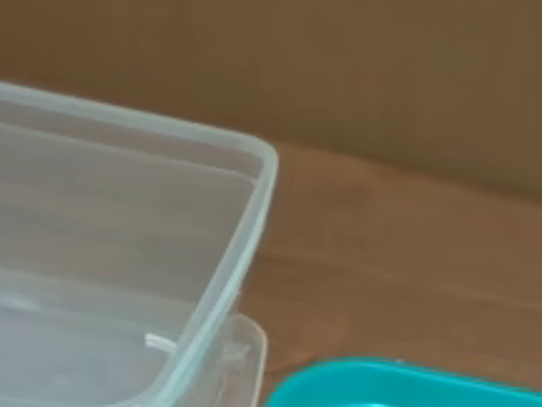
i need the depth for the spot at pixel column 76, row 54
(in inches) About 26 inches
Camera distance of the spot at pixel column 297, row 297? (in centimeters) About 45 centimeters
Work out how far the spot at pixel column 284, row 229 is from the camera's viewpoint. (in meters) About 0.51 meters
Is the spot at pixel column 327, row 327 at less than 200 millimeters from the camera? No
